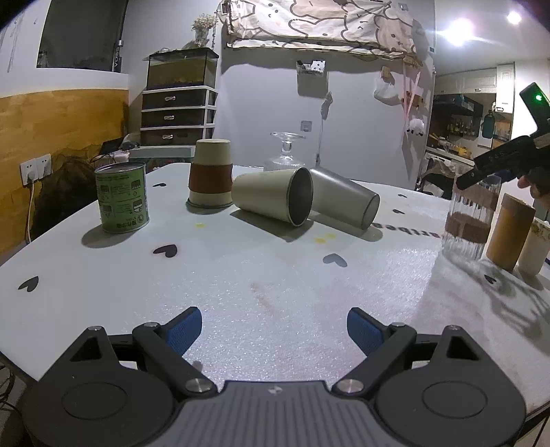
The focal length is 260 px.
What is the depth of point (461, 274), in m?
0.280
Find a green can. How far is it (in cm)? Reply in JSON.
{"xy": [122, 198], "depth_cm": 27.4}
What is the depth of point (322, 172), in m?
0.381
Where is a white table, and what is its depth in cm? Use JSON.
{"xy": [275, 268], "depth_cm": 26.0}
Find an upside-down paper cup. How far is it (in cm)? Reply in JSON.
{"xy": [210, 174], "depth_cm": 37.0}
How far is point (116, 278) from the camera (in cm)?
21.4
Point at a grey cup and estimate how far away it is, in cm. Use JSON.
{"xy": [344, 203], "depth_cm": 35.6}
